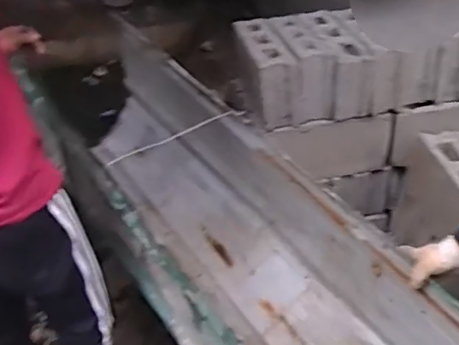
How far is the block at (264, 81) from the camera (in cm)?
141.1
